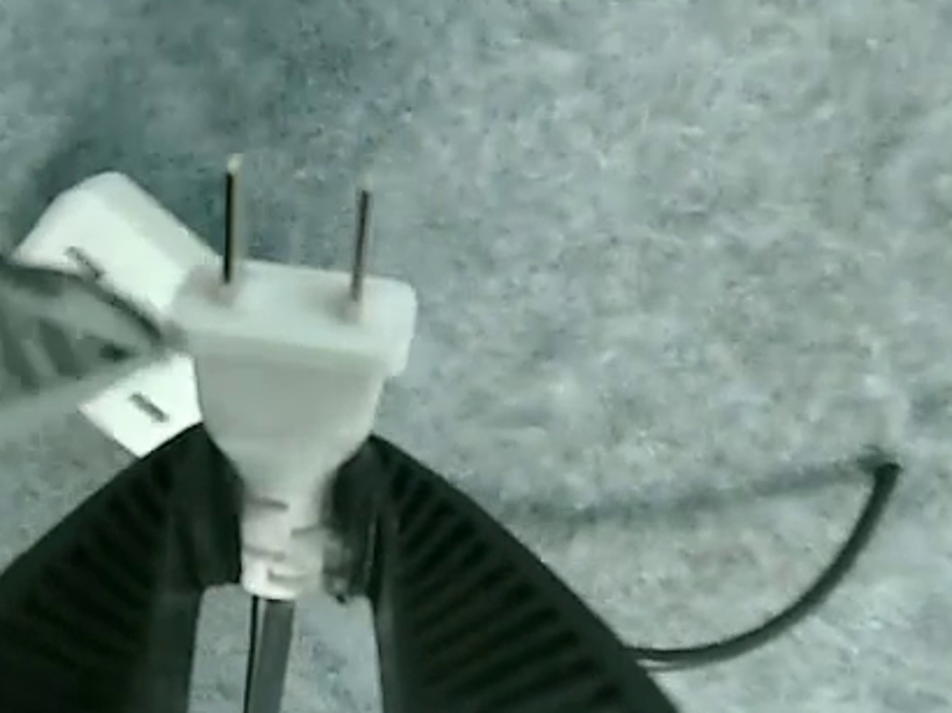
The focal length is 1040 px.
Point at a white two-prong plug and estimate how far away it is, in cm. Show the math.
Location: (298, 347)
Edges: (187, 345), (374, 415)
Size in pixels = sqrt((374 - 187)^2 + (415 - 345)^2) = 200 px
True size ≈ 2.0 cm
Distance = focal length * true size / size in pixels = 1040 * 2.0 / 200 = 10.4 cm
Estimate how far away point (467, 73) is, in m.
0.178
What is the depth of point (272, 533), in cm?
11.7
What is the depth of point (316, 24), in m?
0.176
